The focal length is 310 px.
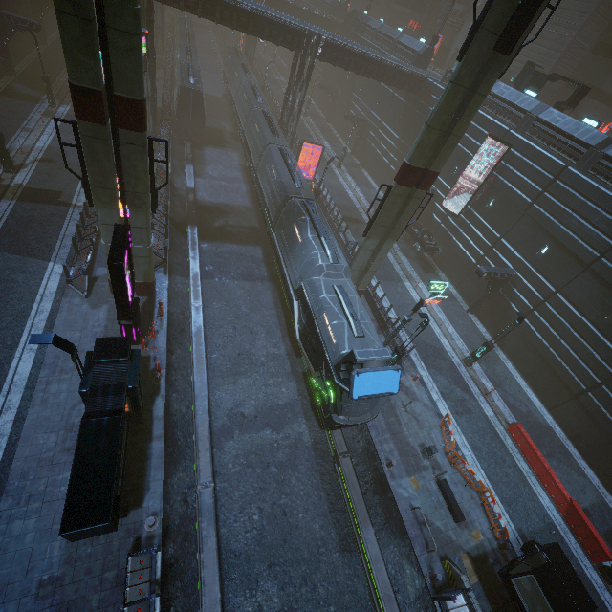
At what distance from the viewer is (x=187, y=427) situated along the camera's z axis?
14.6 meters

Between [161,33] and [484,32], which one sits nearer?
[484,32]

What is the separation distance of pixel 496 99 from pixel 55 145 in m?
36.3

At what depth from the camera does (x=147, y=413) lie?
1362cm

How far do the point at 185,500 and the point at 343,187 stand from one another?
33719mm

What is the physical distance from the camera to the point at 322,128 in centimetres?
4916

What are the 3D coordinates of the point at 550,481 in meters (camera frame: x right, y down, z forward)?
(13.72, 9.86, 17.19)

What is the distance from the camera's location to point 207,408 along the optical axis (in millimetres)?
14898

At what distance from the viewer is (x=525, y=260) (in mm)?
23141

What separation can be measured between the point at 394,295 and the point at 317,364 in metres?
12.3

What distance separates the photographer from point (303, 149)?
40.5 metres

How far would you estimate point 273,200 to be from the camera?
25688 millimetres

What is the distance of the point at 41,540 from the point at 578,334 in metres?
29.0

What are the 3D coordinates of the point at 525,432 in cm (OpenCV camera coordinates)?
(1337, 772, 1864)

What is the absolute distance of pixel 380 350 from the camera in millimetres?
13836

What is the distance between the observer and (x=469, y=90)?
546 inches

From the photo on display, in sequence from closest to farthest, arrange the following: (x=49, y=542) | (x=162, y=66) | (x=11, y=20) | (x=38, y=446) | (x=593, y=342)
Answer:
(x=49, y=542), (x=38, y=446), (x=593, y=342), (x=11, y=20), (x=162, y=66)

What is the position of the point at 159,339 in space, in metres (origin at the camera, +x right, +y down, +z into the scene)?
(-7.73, 1.79, 16.12)

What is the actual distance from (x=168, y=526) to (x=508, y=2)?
23351 mm

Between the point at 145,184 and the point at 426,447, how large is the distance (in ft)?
62.3

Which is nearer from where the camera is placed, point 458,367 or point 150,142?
point 150,142

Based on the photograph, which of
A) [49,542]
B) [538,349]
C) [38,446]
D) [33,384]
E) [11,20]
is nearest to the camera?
[49,542]

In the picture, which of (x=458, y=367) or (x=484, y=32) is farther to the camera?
(x=458, y=367)
